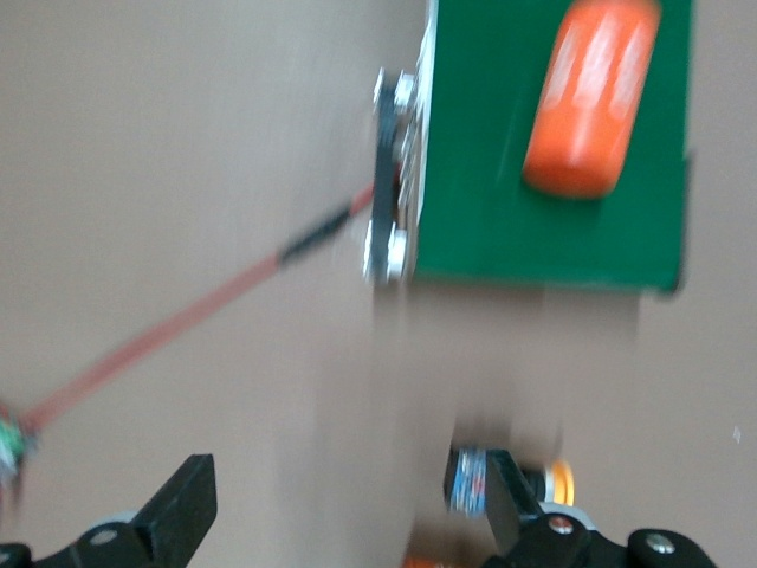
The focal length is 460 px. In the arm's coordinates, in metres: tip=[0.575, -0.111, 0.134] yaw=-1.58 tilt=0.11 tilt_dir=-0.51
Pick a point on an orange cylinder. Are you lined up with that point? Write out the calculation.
Orange cylinder: pixel (584, 121)
Where the gripper would land: (356, 383)
Gap right in the image ≈ 0.114 m
Gap up in the image ≈ 0.143 m
Image right, in the arm's axes = (cos(yaw), sin(yaw)) = (cos(-1.58), sin(-1.58)) = (-0.009, -1.000)
Image up, in the arm's axes = (-sin(yaw), cos(yaw)) = (1.000, -0.009)
Move = gap right × image right + gap up × image up = 0.114 × (-0.009, -1.000) + 0.143 × (1.000, -0.009) = (0.142, -0.115) m
New position = tip + move = (0.575, -0.111) + (0.142, -0.115) = (0.717, -0.226) m
Length of the move = √(0.142² + (-0.115)²) = 0.183 m
Lined up (within 0.02 m)? 0.183 ≥ 0.02, so no
